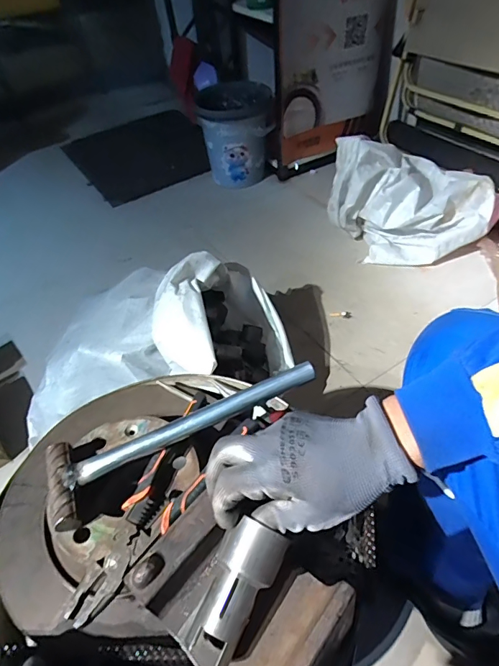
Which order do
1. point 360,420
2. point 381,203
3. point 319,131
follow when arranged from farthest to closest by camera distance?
point 319,131, point 381,203, point 360,420

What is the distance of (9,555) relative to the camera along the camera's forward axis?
40.1 centimetres

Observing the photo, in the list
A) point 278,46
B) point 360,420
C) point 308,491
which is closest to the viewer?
point 308,491

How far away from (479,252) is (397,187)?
29.5cm

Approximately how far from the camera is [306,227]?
133.8 centimetres

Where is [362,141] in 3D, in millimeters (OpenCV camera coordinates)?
(273, -462, 1011)

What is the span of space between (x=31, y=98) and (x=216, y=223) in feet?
3.959

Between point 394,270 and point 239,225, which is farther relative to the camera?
point 239,225

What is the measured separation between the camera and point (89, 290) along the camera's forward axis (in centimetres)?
117.3

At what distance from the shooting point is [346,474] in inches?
11.51

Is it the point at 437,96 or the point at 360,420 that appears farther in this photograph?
the point at 437,96

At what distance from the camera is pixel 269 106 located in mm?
1296

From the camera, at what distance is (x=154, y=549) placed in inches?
13.34

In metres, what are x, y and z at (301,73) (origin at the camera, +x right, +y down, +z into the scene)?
(0.156, -0.778, 1.258)

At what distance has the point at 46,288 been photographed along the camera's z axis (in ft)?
3.685

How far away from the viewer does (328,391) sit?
91.9cm

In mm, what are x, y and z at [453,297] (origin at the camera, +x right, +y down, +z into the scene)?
(514, -90, 1058)

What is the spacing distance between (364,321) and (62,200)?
3.553ft

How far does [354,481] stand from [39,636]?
1.001 ft

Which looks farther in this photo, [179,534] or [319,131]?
[319,131]

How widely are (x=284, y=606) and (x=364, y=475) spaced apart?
0.414 ft

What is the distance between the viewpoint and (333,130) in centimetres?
145.7

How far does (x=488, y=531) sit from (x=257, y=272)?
36.63 inches
